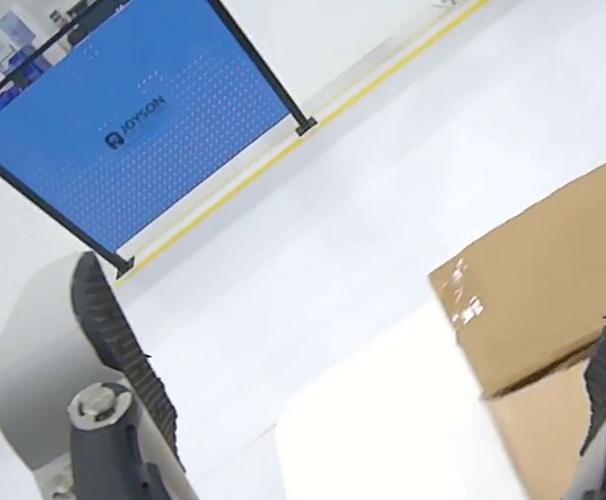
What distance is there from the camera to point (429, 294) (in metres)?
1.505

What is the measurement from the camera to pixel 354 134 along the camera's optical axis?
254.8 centimetres

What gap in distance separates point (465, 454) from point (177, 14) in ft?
8.870

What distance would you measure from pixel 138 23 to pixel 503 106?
184.5 centimetres

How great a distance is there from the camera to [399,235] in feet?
5.870

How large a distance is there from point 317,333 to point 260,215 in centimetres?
101.5

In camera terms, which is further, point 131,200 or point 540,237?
point 131,200

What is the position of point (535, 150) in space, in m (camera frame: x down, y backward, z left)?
(-0.352, -1.654, -0.817)

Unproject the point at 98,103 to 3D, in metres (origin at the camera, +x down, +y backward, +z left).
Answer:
(-0.765, -2.713, 1.065)

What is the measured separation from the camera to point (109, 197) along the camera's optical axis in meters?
2.945

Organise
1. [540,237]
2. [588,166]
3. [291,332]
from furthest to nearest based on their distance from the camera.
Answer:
[291,332] > [588,166] > [540,237]

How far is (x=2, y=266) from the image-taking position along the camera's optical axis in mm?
3008

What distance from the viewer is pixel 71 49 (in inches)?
101.53

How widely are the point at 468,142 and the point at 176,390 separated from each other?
1.518m

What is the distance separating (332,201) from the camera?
223.0cm

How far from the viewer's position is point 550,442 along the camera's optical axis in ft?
0.752

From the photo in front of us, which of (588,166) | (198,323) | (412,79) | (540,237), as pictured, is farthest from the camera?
(412,79)

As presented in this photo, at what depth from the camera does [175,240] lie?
300.1cm

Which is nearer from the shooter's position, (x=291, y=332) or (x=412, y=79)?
(x=291, y=332)

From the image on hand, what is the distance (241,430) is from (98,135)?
1.909 meters

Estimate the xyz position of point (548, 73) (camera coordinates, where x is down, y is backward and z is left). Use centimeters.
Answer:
(-73.2, -192.3, -100.2)

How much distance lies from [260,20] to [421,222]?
1596mm

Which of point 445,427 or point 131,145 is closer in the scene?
point 445,427
